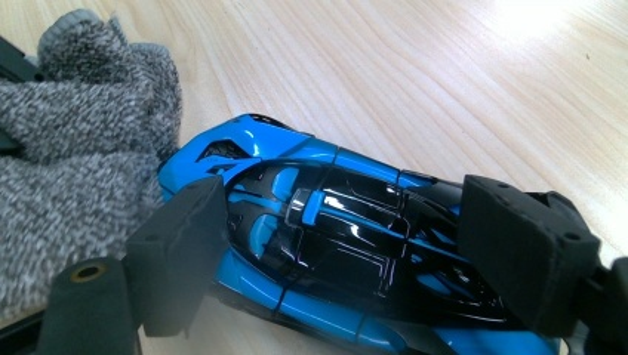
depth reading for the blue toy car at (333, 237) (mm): 99
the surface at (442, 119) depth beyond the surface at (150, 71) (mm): 30
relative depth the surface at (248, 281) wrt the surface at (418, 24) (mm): -101
